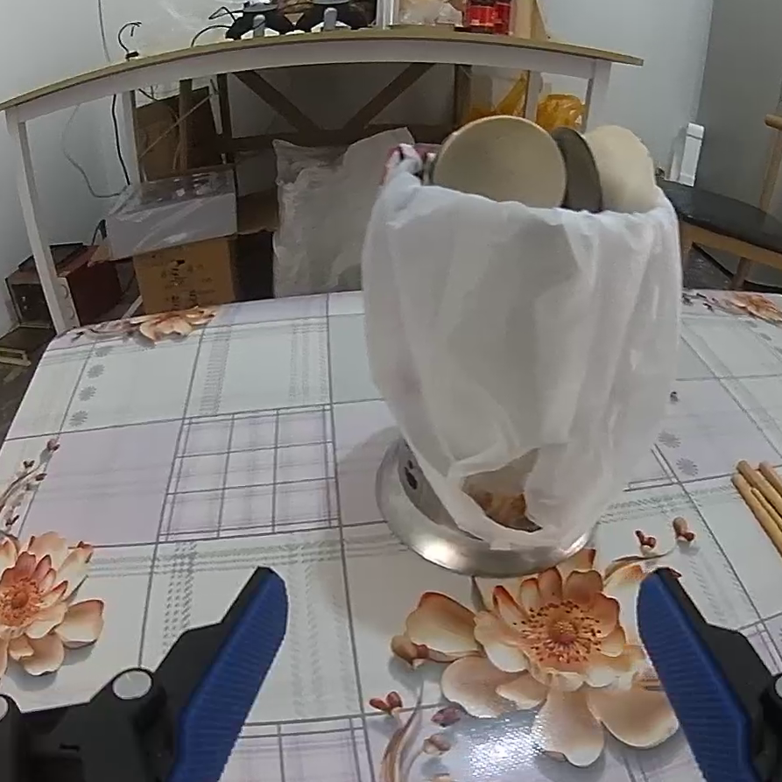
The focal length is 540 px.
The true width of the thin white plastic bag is 115 mm.
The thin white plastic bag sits 162 mm from the camera.
